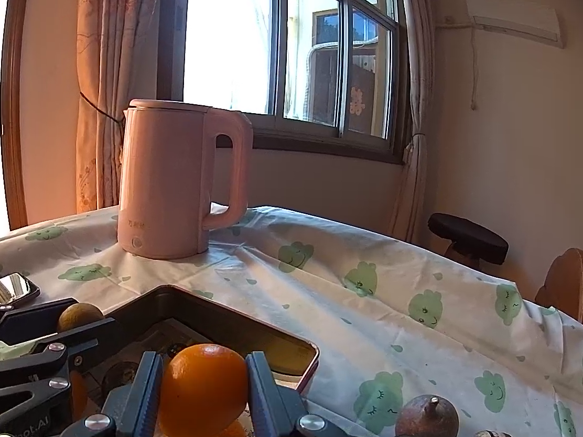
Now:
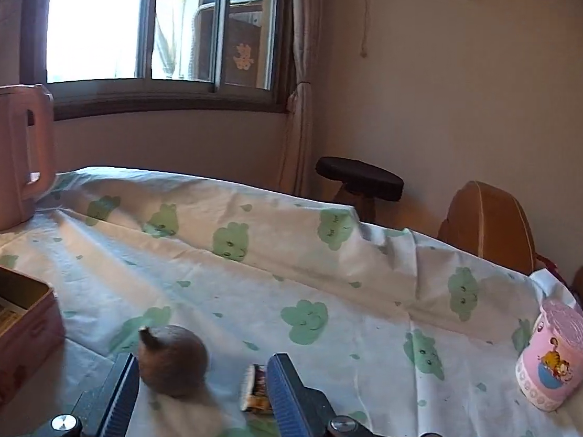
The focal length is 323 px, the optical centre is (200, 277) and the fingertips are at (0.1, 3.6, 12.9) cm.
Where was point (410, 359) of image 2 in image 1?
[558, 427]
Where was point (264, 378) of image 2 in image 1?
out of view
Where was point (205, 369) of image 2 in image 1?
[456, 436]
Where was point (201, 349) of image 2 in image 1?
[457, 419]
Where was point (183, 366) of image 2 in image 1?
[450, 434]
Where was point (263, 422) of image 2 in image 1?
out of view
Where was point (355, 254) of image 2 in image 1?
[523, 331]
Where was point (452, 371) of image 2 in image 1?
out of view
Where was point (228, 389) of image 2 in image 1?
out of view
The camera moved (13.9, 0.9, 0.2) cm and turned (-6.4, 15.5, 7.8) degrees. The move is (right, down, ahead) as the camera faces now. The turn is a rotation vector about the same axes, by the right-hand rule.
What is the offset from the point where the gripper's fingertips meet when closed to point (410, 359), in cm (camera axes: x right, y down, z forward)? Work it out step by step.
Same point in image 1: (558, 427)
Lens distortion: too large to triangulate
Estimated depth ≈ 24.0 cm
Right of the camera ≈ 19.0 cm
Down from the camera ≈ 7.4 cm
From the fingertips = (right, down, depth) − fingertips = (19.0, 7.4, 24.0) − (0.1, 3.6, 12.9) = (18.9, 3.8, 11.1) cm
If I closed now, would that point be between the fingertips? no
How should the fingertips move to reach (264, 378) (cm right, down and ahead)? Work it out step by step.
Same point in image 1: out of view, so can't triangulate
Estimated depth ≈ 19.1 cm
Right of the camera ≈ 4.0 cm
Down from the camera ≈ 6.3 cm
From the fingertips = (right, down, depth) − fingertips = (4.0, 6.3, 19.1) − (0.1, 3.6, 12.9) = (3.9, 2.7, 6.2) cm
If I closed now, would that point be between the fingertips? no
